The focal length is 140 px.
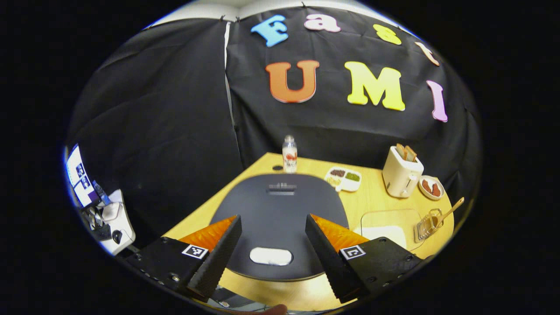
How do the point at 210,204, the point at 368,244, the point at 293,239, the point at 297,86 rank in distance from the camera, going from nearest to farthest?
the point at 368,244 < the point at 293,239 < the point at 210,204 < the point at 297,86

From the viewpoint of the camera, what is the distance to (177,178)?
706mm

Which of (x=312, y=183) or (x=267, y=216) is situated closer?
(x=267, y=216)

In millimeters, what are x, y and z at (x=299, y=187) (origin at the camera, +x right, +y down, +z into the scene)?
(40, 62, 258)

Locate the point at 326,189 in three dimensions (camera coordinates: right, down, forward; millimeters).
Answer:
(91, 65, 246)

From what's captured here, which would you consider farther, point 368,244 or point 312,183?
point 312,183

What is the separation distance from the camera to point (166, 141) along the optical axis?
0.604 m

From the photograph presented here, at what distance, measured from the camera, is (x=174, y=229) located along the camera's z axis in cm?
31.6

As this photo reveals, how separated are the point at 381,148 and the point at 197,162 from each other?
110.2cm

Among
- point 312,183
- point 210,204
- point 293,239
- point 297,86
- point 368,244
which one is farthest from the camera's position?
point 297,86

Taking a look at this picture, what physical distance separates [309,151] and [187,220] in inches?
27.50

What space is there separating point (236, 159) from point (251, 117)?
1.373 feet

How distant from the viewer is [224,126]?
2.981ft

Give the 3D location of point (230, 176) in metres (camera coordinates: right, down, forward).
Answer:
(-0.382, 0.163, 1.071)

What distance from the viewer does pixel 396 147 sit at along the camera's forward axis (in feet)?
1.378

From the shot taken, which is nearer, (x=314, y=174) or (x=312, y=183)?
(x=312, y=183)

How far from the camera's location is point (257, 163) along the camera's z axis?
71.5 cm

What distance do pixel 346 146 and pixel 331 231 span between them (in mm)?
671

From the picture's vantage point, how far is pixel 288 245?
0.471 feet

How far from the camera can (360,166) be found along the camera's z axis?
0.686 m

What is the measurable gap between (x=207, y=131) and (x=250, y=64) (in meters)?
0.575

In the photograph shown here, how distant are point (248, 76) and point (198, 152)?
2.131 feet

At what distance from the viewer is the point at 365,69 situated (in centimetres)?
47.6
